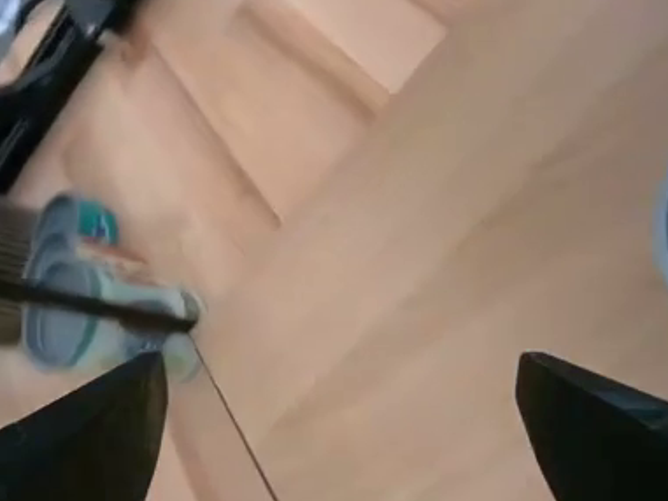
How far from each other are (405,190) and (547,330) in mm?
79

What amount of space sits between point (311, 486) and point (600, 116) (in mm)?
172

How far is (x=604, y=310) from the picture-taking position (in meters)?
0.183

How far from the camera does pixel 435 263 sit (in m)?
0.219

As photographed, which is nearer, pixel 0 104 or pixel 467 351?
pixel 467 351

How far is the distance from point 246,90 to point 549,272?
25.3 cm

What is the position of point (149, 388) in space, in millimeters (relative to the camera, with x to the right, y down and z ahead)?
(-31, 23, 91)

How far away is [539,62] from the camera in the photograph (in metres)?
0.217

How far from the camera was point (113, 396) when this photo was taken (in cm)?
8.0

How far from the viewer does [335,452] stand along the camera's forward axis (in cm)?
22.1

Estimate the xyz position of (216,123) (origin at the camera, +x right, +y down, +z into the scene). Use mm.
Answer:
(-81, -86, 387)

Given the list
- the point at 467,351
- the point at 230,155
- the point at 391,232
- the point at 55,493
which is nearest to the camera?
the point at 55,493

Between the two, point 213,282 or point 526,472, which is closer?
point 526,472

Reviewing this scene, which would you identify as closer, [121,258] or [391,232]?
[391,232]

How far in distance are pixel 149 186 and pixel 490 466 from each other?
31.6 centimetres

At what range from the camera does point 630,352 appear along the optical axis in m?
0.176

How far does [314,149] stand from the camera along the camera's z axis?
1.083ft

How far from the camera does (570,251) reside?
0.193 meters

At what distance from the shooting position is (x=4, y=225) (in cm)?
43.4

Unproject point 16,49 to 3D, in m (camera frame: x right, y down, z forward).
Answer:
(-0.354, -0.224, 0.617)

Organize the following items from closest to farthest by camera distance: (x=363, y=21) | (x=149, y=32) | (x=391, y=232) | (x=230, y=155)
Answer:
(x=391, y=232) → (x=363, y=21) → (x=230, y=155) → (x=149, y=32)

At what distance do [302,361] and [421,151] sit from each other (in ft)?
0.329

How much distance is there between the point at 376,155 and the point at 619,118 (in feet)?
0.304
